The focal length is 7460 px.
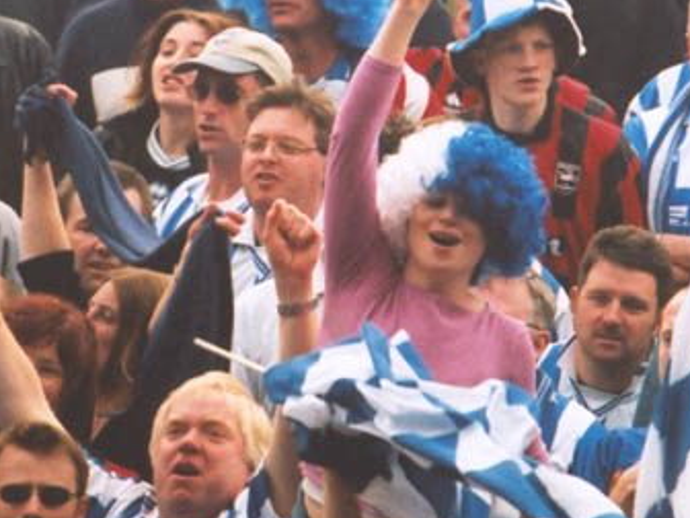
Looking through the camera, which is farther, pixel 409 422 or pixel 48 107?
pixel 48 107

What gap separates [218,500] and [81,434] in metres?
1.47

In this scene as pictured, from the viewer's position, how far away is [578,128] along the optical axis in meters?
19.6

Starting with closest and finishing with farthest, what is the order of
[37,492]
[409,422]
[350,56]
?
[409,422] → [37,492] → [350,56]

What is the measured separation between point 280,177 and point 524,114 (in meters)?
1.90

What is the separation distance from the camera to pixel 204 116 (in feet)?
62.2

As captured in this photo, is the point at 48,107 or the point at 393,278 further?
the point at 48,107

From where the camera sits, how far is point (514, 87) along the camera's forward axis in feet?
64.0

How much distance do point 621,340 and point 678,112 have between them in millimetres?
2834

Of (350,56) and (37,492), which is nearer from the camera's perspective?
(37,492)

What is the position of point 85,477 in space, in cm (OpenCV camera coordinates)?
(-56, 47, 1618)

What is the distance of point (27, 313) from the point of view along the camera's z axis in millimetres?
17682

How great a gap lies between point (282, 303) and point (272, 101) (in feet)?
7.06

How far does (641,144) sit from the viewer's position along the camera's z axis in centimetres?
2030

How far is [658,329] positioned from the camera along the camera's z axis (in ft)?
57.7

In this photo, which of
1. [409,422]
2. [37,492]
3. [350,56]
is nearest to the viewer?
[409,422]

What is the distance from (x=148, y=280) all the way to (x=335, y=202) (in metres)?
2.47

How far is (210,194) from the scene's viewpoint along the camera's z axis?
62.6 ft

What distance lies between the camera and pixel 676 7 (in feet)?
73.2

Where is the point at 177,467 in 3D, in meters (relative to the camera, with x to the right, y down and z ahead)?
(-0.36, 0.45, 16.13)

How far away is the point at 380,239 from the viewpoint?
1582 centimetres

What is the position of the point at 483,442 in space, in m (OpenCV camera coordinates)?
(0.25, 0.33, 13.59)

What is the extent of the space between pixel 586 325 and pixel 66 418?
4.08 ft
